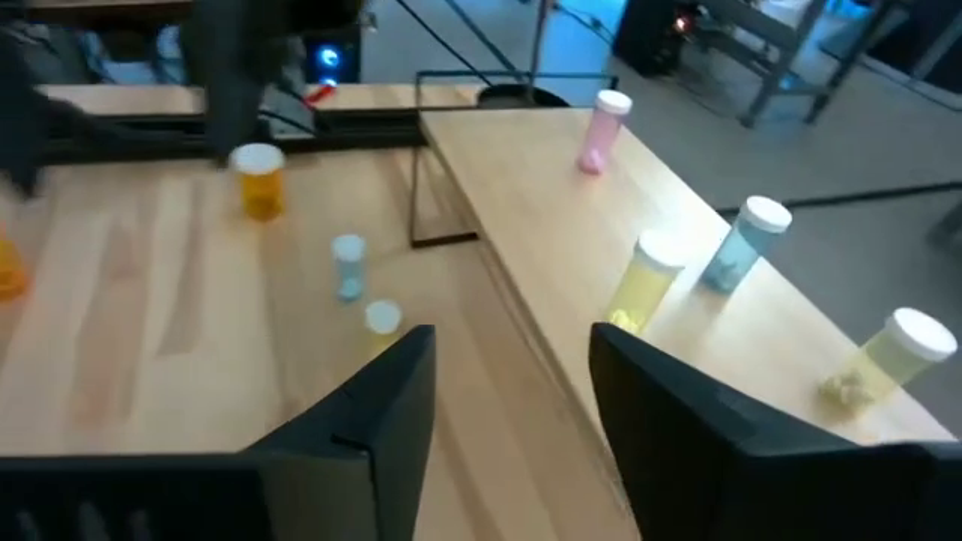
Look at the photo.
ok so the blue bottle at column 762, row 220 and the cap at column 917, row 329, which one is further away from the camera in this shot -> the blue bottle
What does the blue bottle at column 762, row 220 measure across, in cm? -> 2.2 cm
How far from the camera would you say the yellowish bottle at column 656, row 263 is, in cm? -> 23.4 cm
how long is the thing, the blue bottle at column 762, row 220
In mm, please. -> 65 mm
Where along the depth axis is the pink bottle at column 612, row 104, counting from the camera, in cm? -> 35.8 cm
